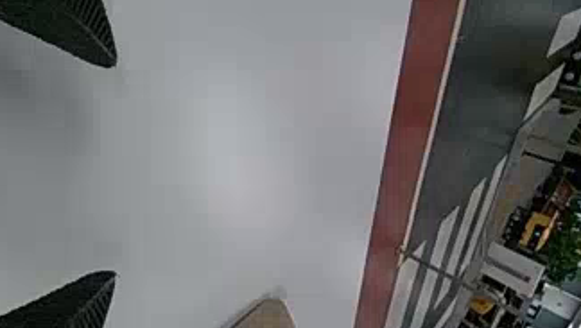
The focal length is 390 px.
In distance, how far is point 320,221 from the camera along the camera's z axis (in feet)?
1.481

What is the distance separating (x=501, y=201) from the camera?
648.3 cm

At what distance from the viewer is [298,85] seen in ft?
1.093

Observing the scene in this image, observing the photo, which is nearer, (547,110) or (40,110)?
(40,110)

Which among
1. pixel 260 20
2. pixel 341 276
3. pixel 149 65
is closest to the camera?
pixel 149 65

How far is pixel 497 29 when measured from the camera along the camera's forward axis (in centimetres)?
341.7

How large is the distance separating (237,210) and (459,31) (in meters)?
2.928

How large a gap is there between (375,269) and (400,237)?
392 millimetres

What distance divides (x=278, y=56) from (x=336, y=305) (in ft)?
1.371

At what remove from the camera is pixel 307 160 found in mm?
386

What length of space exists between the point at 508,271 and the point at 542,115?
104.74 inches

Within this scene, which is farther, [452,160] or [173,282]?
[452,160]

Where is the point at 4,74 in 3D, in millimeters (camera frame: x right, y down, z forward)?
(-130, -41, 170)

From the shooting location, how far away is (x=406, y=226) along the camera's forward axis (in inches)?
136.88

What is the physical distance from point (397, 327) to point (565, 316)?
774.3 centimetres

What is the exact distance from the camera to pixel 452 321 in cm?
746.0

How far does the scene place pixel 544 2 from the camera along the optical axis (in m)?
4.292

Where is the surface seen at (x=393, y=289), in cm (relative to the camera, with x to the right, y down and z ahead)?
(101.8, 124.7, 387.7)

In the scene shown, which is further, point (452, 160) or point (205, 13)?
point (452, 160)

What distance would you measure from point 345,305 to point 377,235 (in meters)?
2.510

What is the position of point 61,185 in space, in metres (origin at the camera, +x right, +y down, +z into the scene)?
(-0.127, 0.012, 0.208)

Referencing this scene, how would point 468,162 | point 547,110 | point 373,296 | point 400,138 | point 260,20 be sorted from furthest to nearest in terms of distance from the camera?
point 547,110, point 468,162, point 373,296, point 400,138, point 260,20

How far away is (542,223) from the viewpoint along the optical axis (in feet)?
25.497
